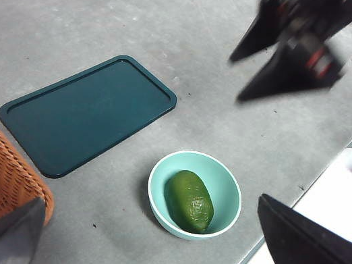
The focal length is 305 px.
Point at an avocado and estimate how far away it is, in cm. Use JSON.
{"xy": [188, 201], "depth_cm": 38.8}
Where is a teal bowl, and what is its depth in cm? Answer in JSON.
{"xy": [226, 183], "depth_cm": 41.6}
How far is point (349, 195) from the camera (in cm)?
47.9
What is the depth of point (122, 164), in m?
0.460
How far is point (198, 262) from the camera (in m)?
0.388
